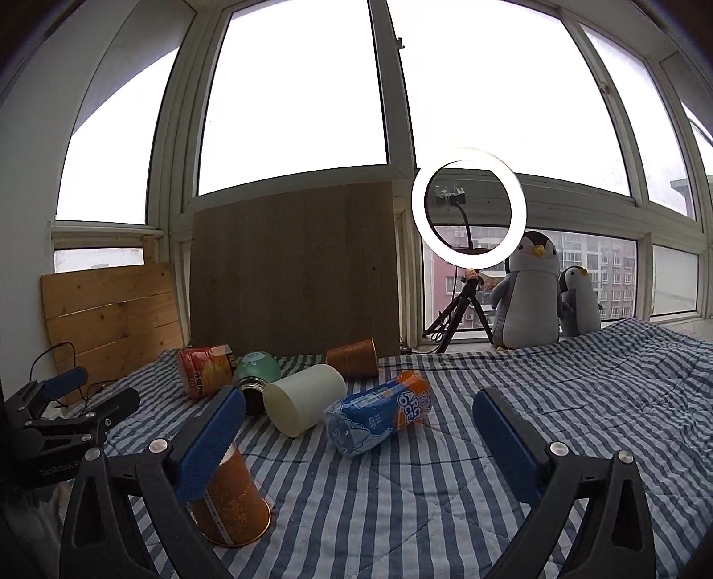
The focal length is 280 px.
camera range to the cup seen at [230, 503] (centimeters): 14.6
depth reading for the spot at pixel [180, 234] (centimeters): 69.9
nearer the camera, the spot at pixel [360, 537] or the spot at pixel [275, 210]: spot at pixel [360, 537]
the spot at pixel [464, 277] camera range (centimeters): 57.2
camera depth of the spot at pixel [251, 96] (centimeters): 62.8
